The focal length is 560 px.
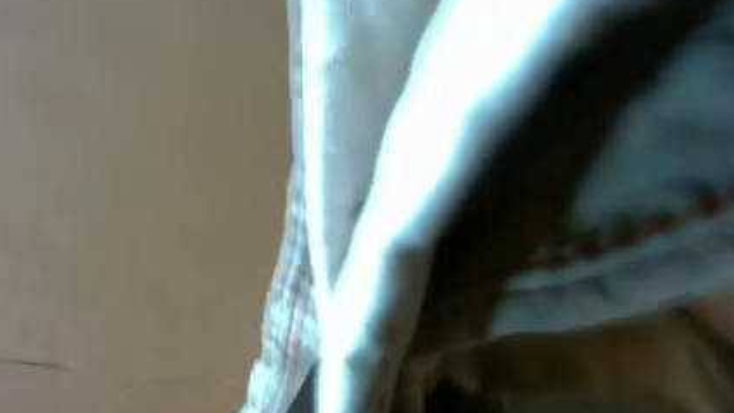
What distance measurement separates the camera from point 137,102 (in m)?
0.20

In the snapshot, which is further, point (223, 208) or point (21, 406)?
point (21, 406)

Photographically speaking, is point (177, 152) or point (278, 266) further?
point (278, 266)

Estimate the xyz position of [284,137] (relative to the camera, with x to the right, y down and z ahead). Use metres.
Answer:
(-0.033, -0.028, 0.223)

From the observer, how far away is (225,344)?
328 millimetres

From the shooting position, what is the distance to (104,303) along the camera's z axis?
0.941 feet

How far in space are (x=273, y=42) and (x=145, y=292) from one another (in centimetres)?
15.7

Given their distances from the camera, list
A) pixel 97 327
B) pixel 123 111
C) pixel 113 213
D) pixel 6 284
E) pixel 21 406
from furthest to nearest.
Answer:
pixel 21 406
pixel 97 327
pixel 6 284
pixel 113 213
pixel 123 111

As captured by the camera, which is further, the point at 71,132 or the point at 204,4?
the point at 71,132

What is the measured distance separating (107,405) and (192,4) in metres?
0.29

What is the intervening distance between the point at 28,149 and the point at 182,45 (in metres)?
0.08

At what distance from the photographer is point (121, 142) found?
0.710 feet

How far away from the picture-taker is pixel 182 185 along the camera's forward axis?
235 mm

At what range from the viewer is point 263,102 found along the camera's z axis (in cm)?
21.0

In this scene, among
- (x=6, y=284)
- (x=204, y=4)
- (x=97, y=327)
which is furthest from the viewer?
(x=97, y=327)

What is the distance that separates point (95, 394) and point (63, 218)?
0.16 meters

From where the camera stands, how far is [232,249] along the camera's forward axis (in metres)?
0.27

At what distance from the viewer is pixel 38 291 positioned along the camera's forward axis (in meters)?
0.28

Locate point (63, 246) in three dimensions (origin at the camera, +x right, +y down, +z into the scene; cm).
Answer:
(-13.7, 1.8, 25.4)

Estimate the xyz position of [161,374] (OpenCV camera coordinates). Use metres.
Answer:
(-0.125, 0.102, 0.345)

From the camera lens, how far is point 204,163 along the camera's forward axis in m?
0.23

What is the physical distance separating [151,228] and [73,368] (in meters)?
0.14

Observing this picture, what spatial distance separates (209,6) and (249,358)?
8.93 inches
